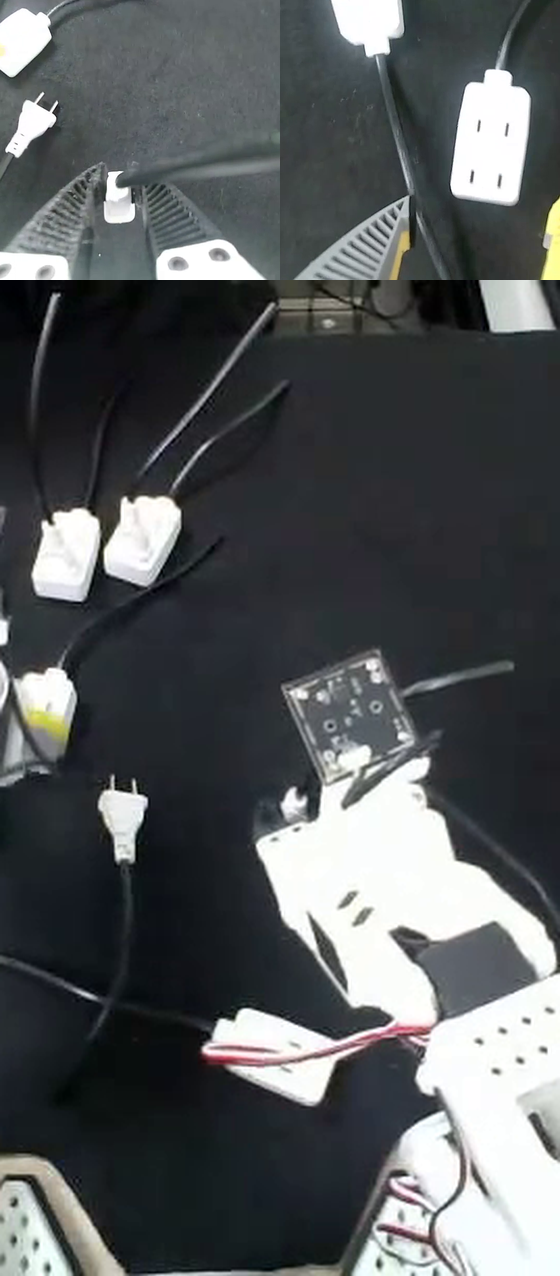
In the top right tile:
the outlet socket at [489, 147] grasp width ... 2.8 cm
the outlet socket at [489, 147] actual length ... 5.5 cm
sensor-to-outlet socket at [489, 147] distance ... 13.1 cm
